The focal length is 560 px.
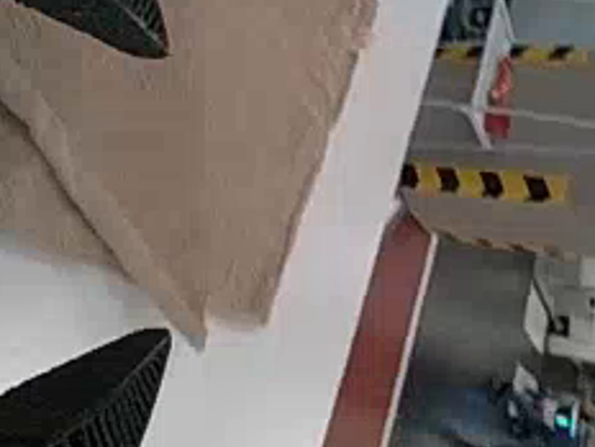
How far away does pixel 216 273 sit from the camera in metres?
0.401

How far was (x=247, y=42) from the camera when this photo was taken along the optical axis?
39.1 cm

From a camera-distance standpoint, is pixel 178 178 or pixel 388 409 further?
pixel 388 409

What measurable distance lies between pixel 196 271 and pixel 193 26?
6.07 inches

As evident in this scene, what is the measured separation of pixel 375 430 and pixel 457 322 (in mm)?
1327

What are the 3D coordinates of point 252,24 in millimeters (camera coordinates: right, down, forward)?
(-31, -140, 393)

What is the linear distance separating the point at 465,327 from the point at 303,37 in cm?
392.0

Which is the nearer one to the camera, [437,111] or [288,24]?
[288,24]

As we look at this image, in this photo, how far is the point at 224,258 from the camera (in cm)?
40.5

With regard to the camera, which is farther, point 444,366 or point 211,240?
point 444,366

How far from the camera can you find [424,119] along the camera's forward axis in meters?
2.410

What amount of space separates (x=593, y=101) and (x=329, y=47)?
2.051 m

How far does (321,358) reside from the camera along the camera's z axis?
54.6 centimetres

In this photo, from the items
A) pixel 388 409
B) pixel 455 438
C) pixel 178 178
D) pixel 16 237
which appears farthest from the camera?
pixel 455 438

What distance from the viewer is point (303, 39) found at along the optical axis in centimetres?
44.6

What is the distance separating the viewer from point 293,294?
490mm

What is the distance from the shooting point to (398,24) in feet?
1.931

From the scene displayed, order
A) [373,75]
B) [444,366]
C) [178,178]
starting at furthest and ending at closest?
1. [444,366]
2. [373,75]
3. [178,178]

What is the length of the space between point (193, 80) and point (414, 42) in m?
0.362

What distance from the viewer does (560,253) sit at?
2.673 m

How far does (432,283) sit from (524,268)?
2.943 m

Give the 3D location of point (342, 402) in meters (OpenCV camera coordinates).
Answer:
(0.201, 0.763, 2.435)

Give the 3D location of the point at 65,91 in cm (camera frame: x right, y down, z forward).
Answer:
(-11.1, -6.5, 28.6)
